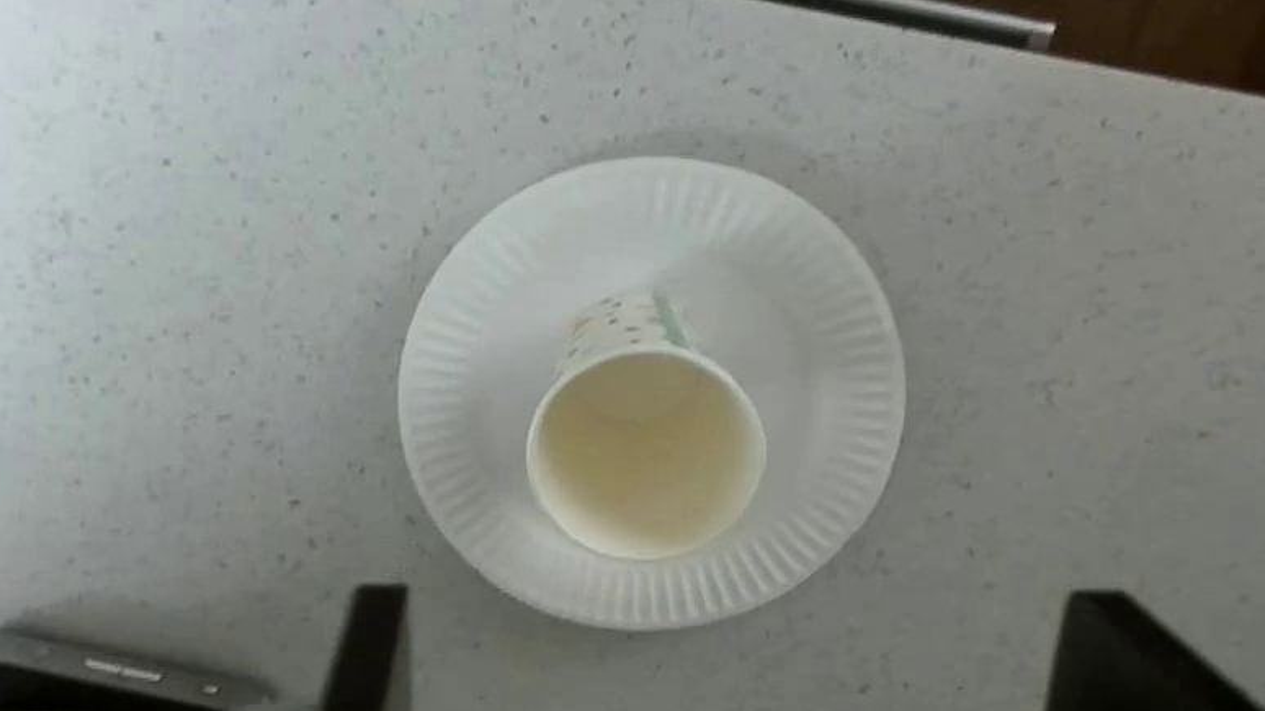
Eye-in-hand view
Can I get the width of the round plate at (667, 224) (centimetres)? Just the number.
22.3

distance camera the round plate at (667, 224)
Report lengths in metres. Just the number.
0.507

